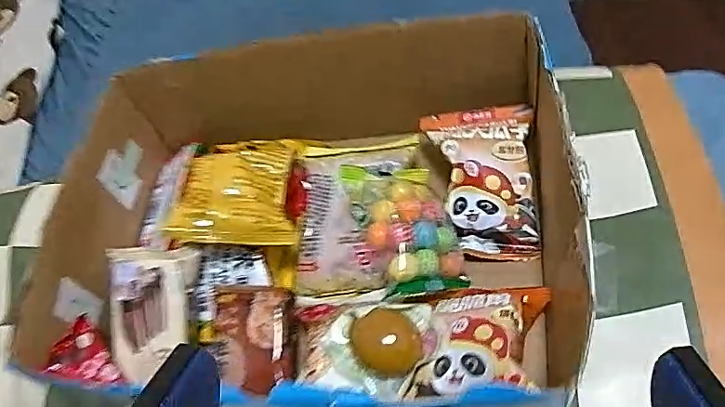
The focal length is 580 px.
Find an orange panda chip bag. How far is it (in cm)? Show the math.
Pixel: (491, 184)
Edges: (476, 110), (484, 258)
Span in pixels = √((484 - 476)² + (258 - 110)²) = 148 px
Real span ≈ 10.4 cm
Distance = focal length × real span / span in pixels = 580 × 10.4 / 148 = 40.8 cm
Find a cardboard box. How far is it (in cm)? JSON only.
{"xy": [356, 83], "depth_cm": 41.1}
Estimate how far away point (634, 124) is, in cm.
42.5
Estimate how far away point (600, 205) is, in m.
0.389
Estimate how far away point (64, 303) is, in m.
0.331
